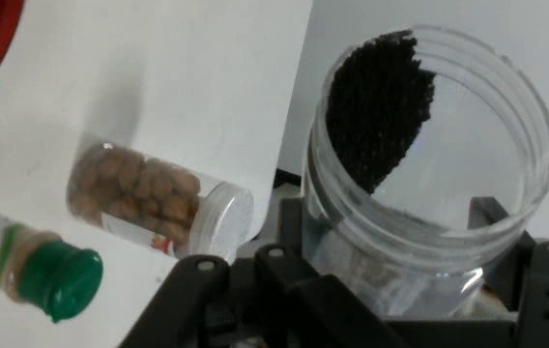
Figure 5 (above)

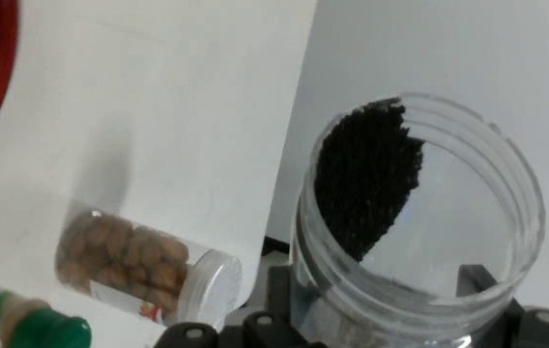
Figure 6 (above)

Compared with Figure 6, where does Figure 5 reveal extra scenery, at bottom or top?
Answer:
bottom
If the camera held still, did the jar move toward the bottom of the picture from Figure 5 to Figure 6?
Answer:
yes
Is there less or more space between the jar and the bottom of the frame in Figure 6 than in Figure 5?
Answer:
less
